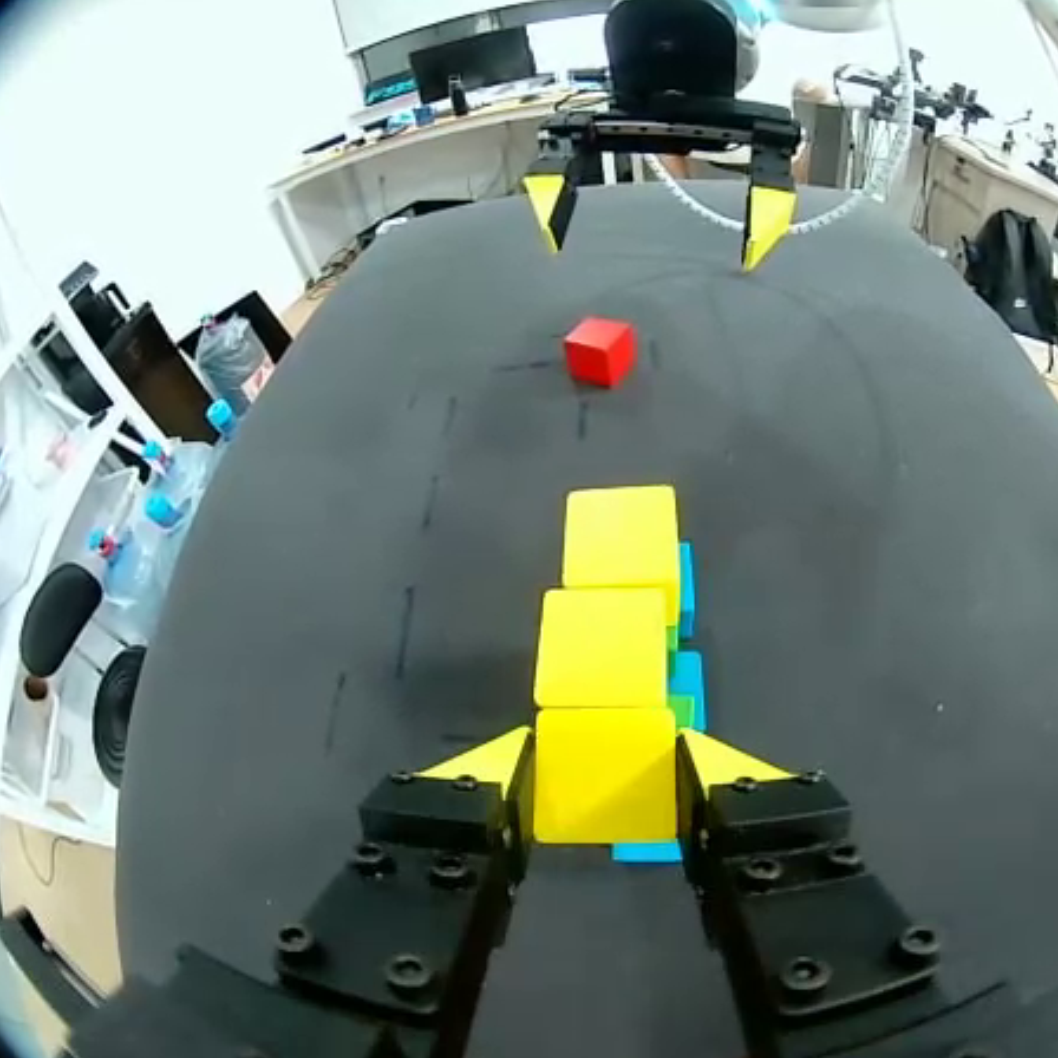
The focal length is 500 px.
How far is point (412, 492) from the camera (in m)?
0.27
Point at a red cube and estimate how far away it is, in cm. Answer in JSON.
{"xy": [598, 348], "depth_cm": 27.1}
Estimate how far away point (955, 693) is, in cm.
17.6
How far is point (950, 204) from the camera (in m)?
1.19
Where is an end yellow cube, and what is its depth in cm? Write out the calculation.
Pixel: (619, 530)
Opposite edges: (563, 554), (678, 554)
Size in the image = 678 − 563 = 115 px
Physical size ≈ 3.0 cm
Distance from the camera = focal length × physical size ÷ size in the image = 500 × 3.0 ÷ 115 = 13.0 cm
